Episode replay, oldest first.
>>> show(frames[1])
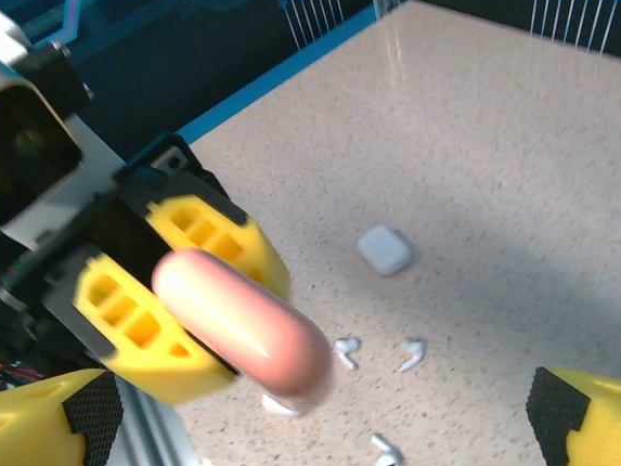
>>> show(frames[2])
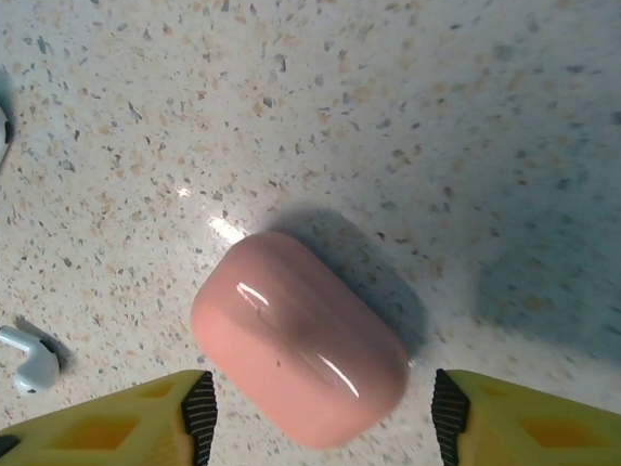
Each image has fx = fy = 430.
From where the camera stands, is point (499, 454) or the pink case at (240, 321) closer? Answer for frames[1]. the pink case at (240, 321)
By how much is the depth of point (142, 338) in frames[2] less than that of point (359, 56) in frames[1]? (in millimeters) 584 millimeters
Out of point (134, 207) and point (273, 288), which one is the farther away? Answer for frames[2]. point (134, 207)
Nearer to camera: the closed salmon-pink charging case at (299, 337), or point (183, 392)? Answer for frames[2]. point (183, 392)
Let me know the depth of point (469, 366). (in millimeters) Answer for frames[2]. about 112 millimeters
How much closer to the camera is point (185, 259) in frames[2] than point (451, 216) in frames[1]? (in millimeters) 346 millimeters
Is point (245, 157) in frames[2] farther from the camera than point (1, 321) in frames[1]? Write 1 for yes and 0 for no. 0
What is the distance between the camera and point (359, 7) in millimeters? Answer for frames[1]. about 847 millimeters
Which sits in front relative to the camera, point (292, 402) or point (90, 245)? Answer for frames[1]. point (292, 402)
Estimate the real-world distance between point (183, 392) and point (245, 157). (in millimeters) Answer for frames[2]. about 66 millimeters
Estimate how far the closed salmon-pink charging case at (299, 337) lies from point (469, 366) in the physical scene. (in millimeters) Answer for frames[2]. about 47 millimeters
